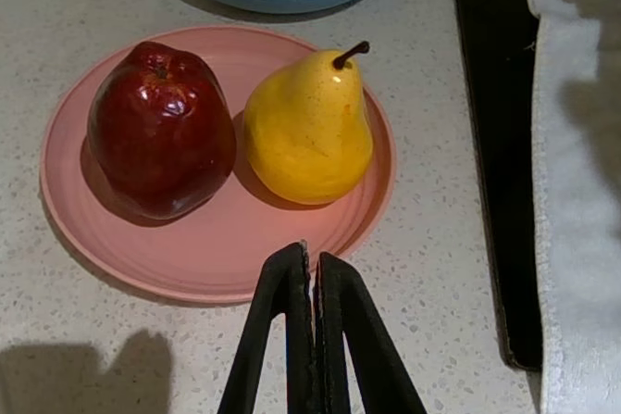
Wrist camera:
Width-wise, the yellow pear located at <307, 128> comes in at 6.4 cm.
In reality, the red apple located at <159, 128> is 7.0 cm wide.
Of the flat pink plate located at <206, 257> and the red apple located at <159, 128>, the one farther from the camera is the flat pink plate.
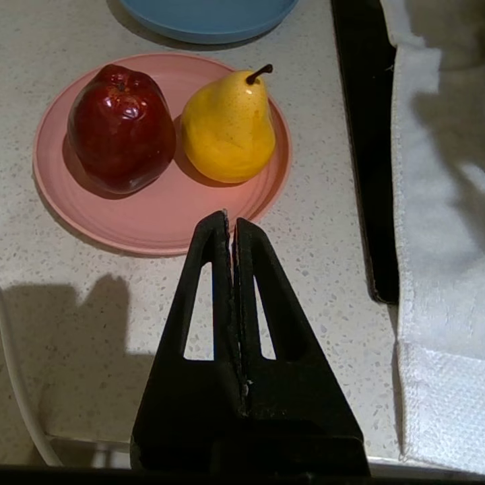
Width-wise, the apple located at <120, 128> comes in at 7.0 cm.
In reality, the pear located at <228, 126> is 6.6 cm wide.
